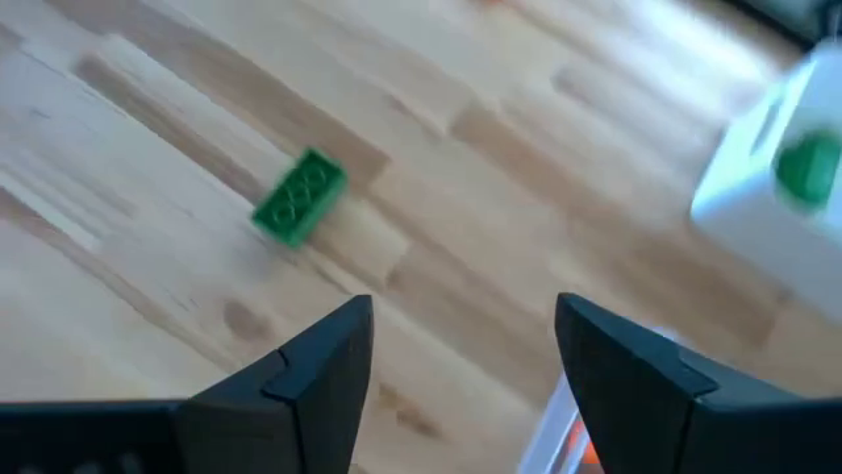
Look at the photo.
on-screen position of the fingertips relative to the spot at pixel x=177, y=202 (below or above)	below
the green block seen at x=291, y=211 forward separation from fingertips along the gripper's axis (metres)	0.172
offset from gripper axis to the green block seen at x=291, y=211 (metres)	0.102 to the left, 0.026 down
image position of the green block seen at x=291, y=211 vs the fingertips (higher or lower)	higher
